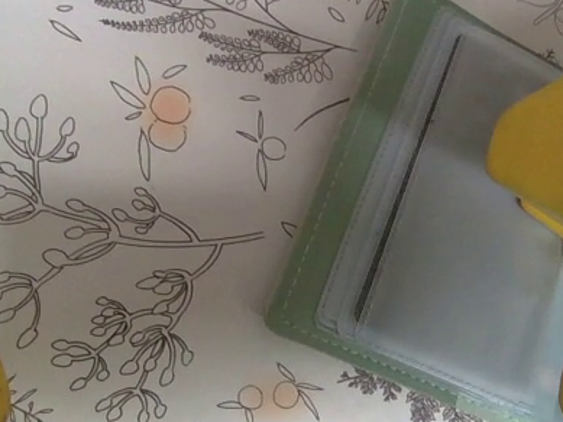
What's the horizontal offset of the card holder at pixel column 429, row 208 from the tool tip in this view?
Right: 41 mm.

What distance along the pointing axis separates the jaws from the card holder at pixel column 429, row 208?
66 mm.

